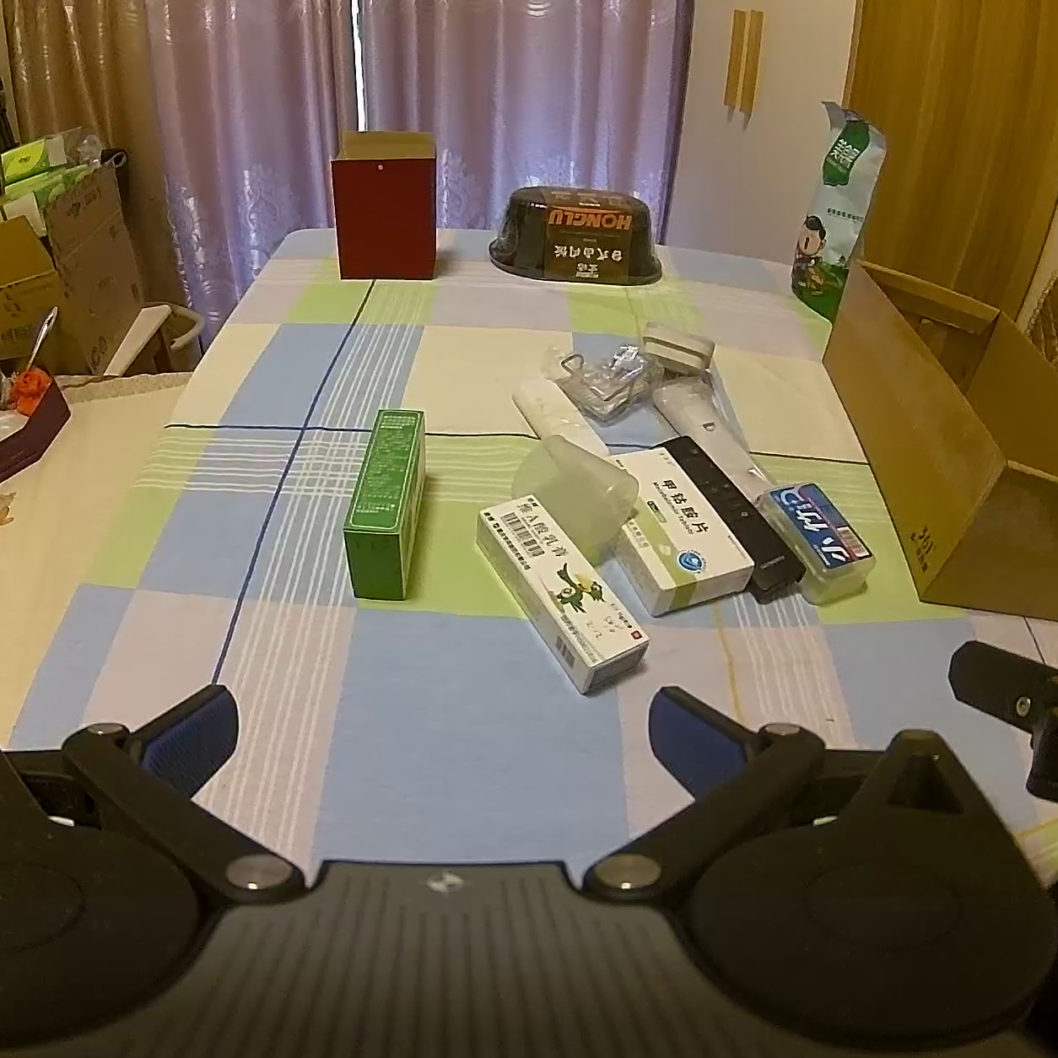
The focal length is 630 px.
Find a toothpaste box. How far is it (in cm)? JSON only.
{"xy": [596, 641], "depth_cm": 31.2}
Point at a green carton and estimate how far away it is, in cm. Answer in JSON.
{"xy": [385, 500], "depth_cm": 34.2}
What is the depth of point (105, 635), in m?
0.340
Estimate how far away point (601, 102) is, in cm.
126.1
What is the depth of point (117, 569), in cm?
37.7
